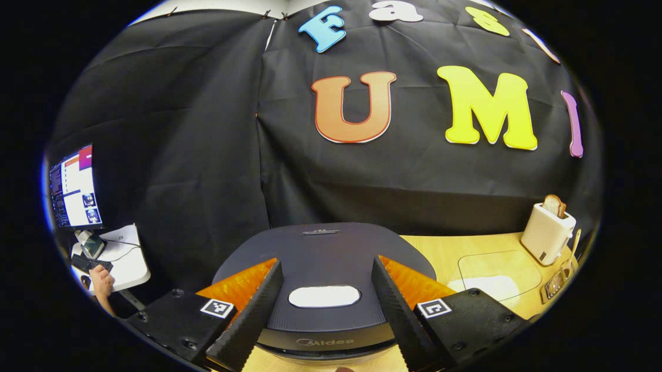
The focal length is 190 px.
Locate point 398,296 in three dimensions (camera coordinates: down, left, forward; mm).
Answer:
(72, -39, 84)

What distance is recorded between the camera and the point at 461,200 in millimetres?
437

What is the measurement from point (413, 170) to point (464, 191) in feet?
0.564

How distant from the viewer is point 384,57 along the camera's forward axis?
0.456m

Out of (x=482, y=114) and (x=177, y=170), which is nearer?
(x=482, y=114)

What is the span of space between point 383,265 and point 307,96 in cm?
66.6

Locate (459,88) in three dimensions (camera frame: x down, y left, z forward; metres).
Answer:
(-0.310, -0.359, 0.353)

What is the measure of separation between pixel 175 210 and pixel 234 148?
14.91 inches

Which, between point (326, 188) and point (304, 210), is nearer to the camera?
point (326, 188)

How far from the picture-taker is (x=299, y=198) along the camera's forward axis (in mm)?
727

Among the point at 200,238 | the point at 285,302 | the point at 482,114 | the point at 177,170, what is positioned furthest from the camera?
the point at 200,238

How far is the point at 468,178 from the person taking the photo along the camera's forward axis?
0.413 m

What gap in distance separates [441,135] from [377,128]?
0.623ft

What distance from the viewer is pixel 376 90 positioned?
1.625 ft

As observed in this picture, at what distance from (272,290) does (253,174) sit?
680 mm

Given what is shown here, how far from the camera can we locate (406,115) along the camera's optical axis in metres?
0.468

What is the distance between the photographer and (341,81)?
544 mm

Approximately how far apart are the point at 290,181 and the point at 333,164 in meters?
0.224

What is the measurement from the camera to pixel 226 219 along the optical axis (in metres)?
0.665

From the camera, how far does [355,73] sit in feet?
1.700

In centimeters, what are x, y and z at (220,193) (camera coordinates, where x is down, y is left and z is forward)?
(3.2, 43.8, 64.0)

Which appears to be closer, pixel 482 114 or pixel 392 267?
pixel 392 267

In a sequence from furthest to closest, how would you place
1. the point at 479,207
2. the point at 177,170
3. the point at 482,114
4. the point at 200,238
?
the point at 200,238 → the point at 177,170 → the point at 479,207 → the point at 482,114
